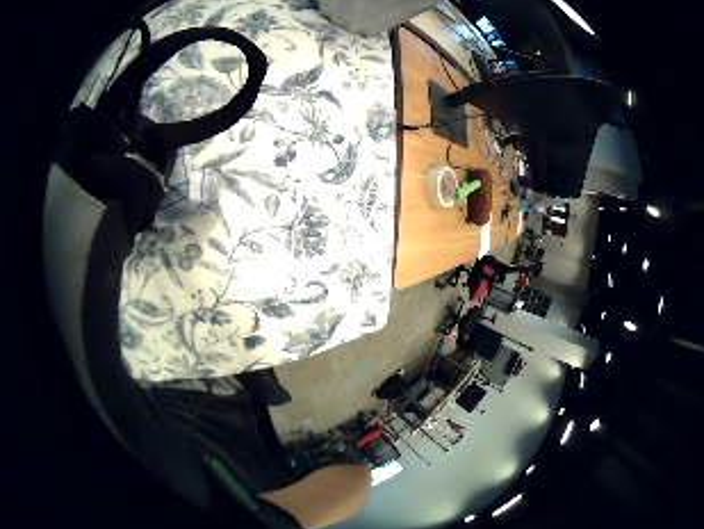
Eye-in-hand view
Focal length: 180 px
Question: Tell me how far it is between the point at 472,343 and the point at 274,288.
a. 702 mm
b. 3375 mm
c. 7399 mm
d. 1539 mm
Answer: b.

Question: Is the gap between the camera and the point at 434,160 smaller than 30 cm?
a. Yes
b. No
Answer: b.

